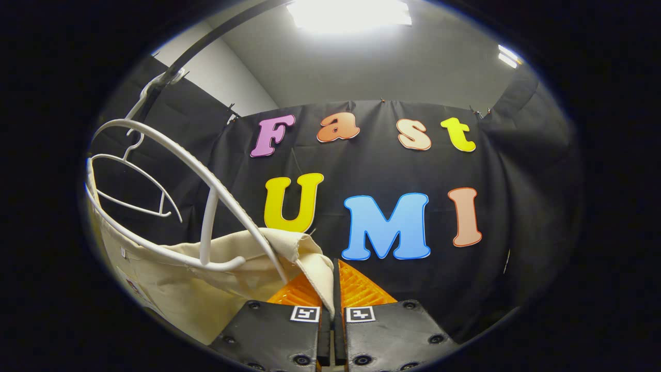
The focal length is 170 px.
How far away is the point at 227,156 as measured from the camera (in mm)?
865

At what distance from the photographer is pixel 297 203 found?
677 millimetres

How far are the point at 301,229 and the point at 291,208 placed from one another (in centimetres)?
11.0

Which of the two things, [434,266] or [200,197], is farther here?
[200,197]

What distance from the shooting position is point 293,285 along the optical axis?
0.097 metres

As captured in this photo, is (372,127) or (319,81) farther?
(319,81)

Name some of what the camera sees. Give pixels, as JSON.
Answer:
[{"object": "white hanger", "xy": [210, 210]}, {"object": "garment", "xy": [206, 274]}]

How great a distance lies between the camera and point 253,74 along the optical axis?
1614 millimetres

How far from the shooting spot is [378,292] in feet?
0.279

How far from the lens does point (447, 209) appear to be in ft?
1.767

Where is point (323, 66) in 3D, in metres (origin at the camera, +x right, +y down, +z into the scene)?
(-0.102, -1.736, 1.507)

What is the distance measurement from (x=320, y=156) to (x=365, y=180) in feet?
0.803

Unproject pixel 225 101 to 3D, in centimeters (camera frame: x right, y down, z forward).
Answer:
(-129.5, -122.2, 143.2)

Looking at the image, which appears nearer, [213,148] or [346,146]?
[346,146]

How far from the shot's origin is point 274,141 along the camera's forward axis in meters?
0.847

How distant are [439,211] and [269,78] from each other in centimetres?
255.9

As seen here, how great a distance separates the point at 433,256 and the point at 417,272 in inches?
3.49

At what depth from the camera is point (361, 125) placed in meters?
0.783
